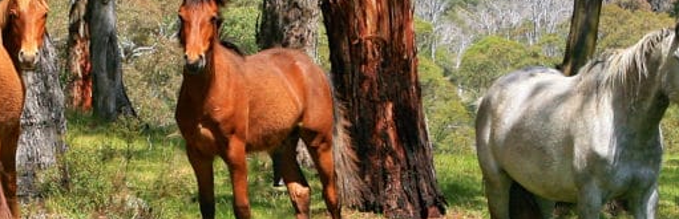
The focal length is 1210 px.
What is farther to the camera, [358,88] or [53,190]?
[358,88]

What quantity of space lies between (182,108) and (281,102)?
939 mm

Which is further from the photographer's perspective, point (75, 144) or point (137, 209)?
point (75, 144)

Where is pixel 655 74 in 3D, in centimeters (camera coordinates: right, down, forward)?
(188, -20, 736)

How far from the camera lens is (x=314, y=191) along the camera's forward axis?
48.3 feet

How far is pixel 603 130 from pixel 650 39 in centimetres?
61

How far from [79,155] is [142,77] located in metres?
36.3

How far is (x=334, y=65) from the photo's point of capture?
13691mm

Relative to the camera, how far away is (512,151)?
8.25 m

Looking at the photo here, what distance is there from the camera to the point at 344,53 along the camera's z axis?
44.3ft

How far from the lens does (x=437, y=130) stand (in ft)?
169

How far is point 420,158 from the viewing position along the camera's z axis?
13664 mm

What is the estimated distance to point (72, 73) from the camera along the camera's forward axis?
87.4 feet

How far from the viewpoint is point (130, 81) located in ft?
155

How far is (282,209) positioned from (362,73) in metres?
1.76

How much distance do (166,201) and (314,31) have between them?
424 cm

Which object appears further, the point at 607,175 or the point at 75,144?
the point at 75,144

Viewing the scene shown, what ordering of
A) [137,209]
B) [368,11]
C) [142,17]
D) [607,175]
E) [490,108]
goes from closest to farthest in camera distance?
[607,175] < [490,108] < [137,209] < [368,11] < [142,17]

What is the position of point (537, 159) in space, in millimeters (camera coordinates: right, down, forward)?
(1286, 330, 7966)

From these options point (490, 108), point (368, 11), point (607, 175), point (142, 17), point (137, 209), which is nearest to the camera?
point (607, 175)

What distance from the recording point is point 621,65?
7.54 meters

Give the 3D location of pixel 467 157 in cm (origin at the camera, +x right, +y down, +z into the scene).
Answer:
(227, 86, 2176)

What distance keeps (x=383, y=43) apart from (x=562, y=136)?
5.76m
